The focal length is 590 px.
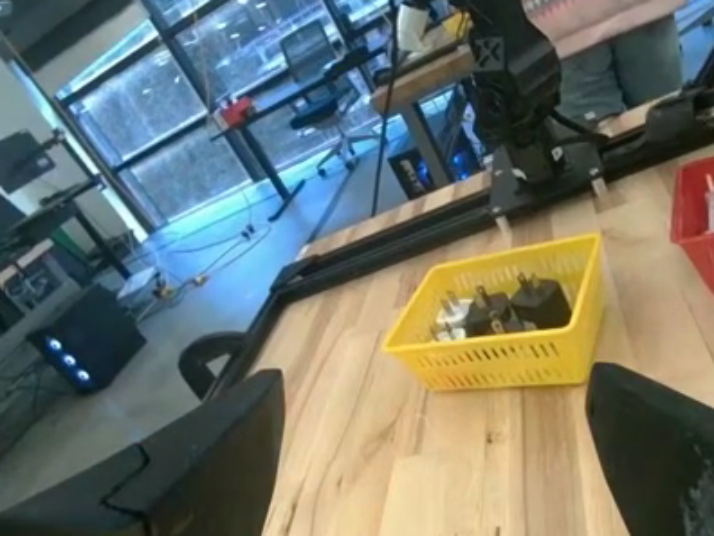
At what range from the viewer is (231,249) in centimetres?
442.2

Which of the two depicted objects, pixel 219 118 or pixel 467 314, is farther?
pixel 219 118

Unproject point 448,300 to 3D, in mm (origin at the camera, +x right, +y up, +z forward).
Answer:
(77, -27, 490)

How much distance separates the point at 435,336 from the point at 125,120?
16.183ft

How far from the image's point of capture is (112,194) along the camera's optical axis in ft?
16.45

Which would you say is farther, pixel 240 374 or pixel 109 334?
pixel 109 334

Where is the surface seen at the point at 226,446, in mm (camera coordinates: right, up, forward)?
(-17, -23, 77)

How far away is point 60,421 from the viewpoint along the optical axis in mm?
3369

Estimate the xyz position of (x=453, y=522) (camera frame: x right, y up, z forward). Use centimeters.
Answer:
(5.8, -15.3, 34.3)

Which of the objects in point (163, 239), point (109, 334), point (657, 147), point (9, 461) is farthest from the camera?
point (163, 239)

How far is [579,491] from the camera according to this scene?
31.5 centimetres

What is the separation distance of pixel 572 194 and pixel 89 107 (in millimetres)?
4962

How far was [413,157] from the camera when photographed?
8.500 ft

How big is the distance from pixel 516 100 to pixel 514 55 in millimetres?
41

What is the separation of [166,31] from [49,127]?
50.08 inches

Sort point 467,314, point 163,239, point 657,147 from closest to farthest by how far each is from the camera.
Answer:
point 467,314 → point 657,147 → point 163,239

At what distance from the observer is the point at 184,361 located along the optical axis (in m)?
0.71

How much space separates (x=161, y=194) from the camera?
16.498 feet

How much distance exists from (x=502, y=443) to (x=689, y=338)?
140 mm

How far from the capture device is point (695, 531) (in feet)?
0.24

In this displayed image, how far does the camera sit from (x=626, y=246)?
0.49 meters

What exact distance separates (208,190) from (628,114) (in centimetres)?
456.2

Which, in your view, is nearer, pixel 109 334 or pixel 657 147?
pixel 657 147
